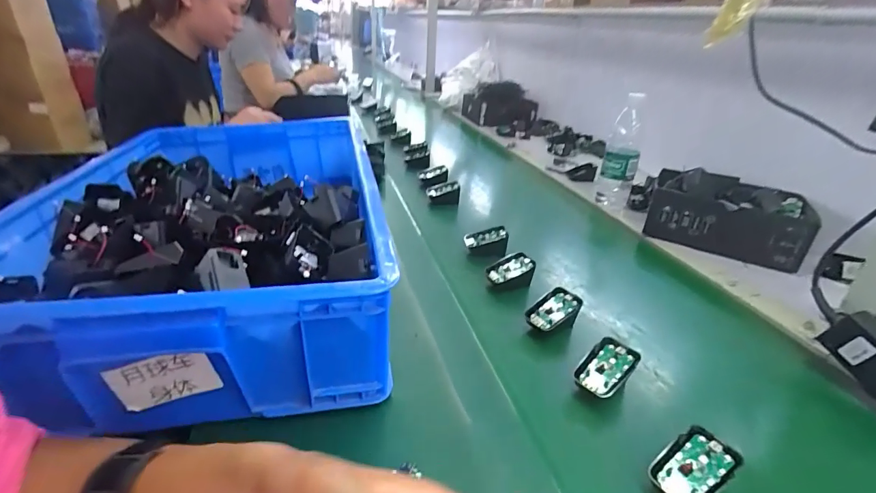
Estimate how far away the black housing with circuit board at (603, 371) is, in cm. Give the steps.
Edges: (623, 344), (588, 392)
Physical size ≈ 6.2 cm
Size in pixels = √((623 - 588)² + (392 - 344)²) = 59 px
Focal length ≈ 430 px
Distance from the camera = focal length · physical size / size in pixels = 430 · 6.2 / 59 = 45.2 cm
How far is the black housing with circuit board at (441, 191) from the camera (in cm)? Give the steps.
Edges: (425, 192), (460, 192)
Physical size ≈ 7.3 cm
Size in pixels = 460 - 425 = 35 px
Distance from the camera = focal length · physical size / size in pixels = 430 · 7.3 / 35 = 89.7 cm
